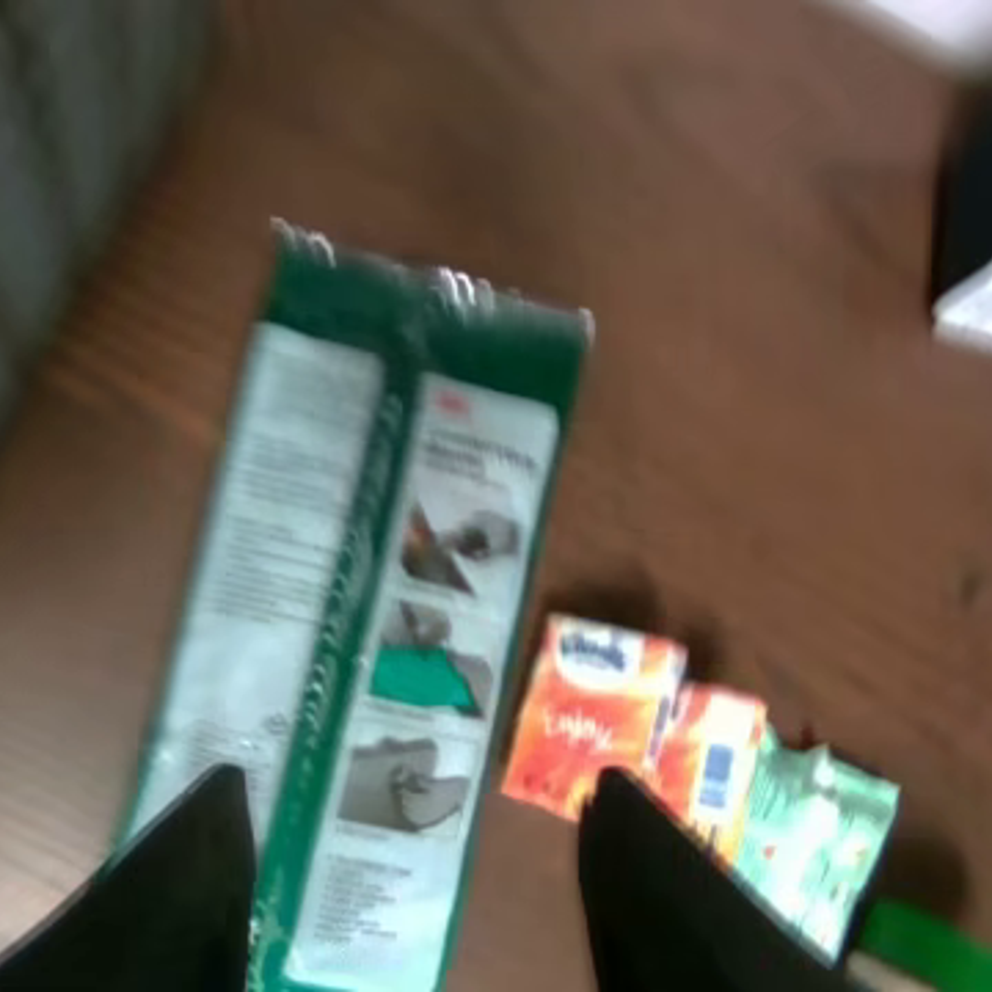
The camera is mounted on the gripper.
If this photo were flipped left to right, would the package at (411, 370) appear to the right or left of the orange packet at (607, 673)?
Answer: right
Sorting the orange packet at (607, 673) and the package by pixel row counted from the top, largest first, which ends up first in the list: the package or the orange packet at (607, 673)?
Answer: the orange packet
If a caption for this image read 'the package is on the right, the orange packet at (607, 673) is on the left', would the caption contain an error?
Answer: yes
